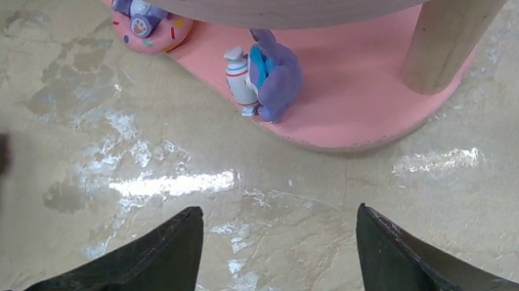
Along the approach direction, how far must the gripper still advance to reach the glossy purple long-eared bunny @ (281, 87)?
6.2 cm
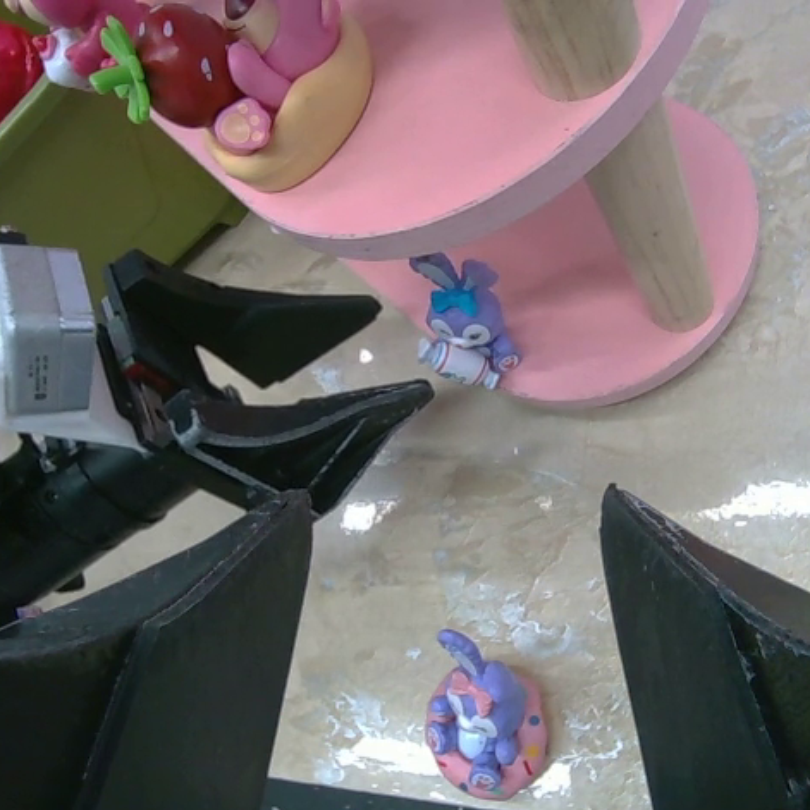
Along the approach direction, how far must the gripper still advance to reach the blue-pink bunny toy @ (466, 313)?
15.4 cm
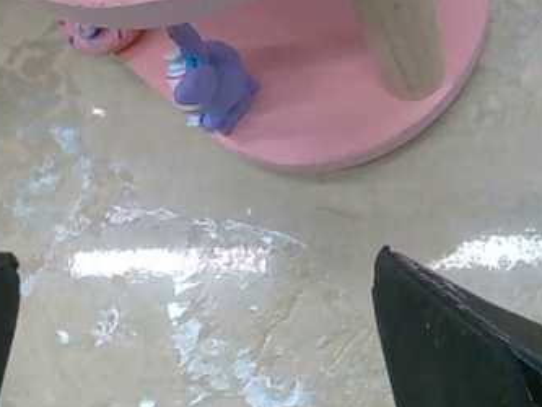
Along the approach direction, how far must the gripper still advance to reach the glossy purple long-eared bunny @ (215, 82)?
13.4 cm
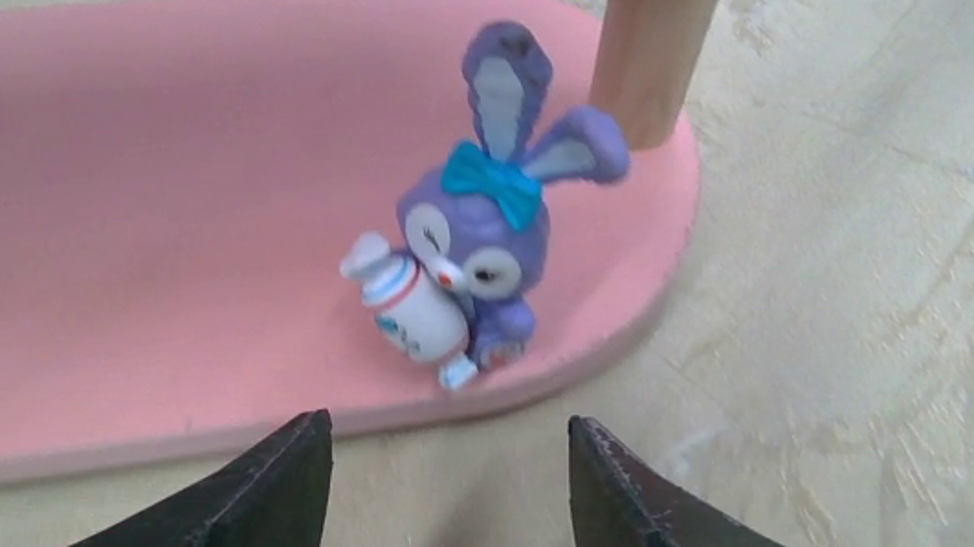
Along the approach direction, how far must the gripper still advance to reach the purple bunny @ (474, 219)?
3.5 cm
